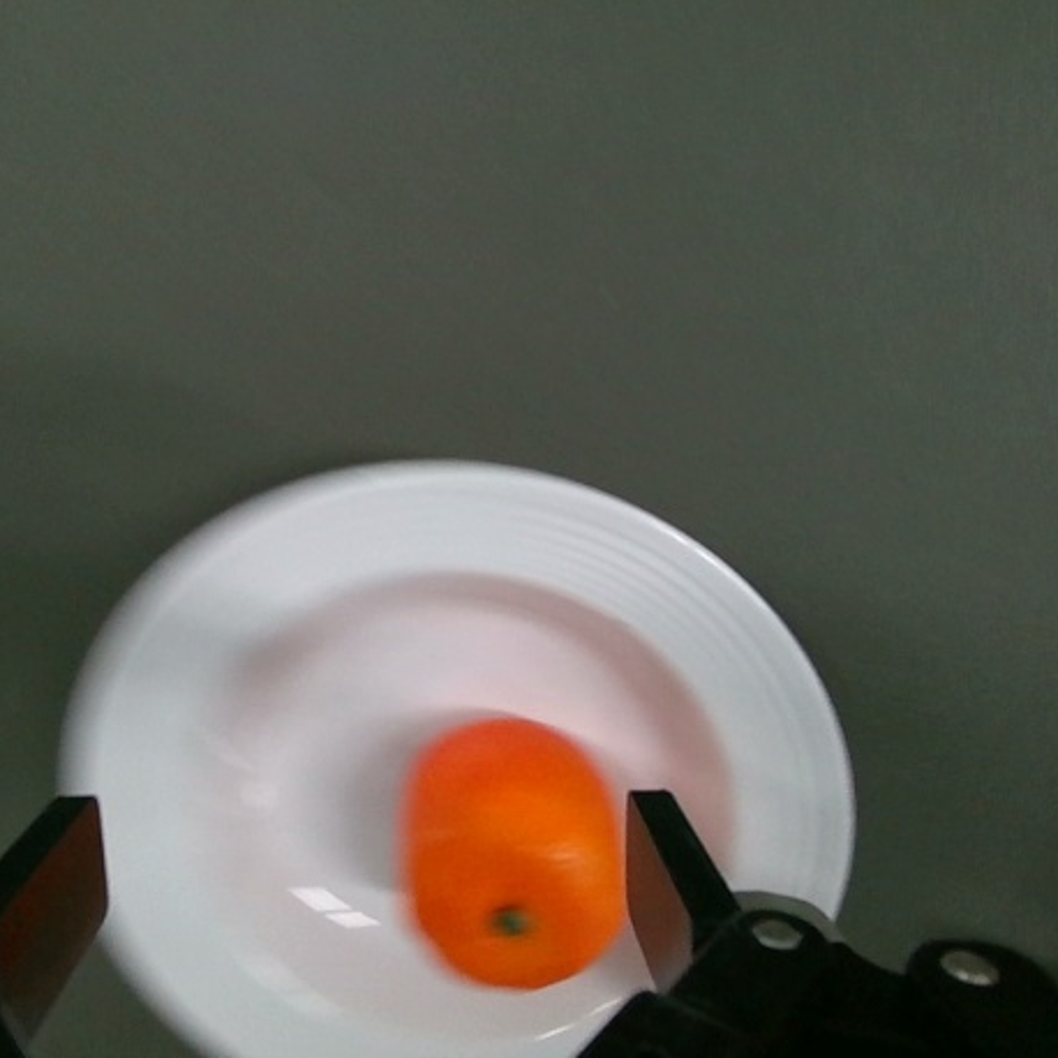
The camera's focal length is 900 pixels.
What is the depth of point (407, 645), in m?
0.259
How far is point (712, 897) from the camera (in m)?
0.117
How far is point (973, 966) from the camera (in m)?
0.096
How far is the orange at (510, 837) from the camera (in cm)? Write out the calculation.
Real size: about 6.9 cm
Opposite edges: (505, 718), (517, 986)
Apparent size = sqrt((517 - 505)^2 + (986 - 718)^2) = 268 px
Distance from the camera = focal length * real size / apparent size = 900 * 6.9 / 268 = 23.2 cm
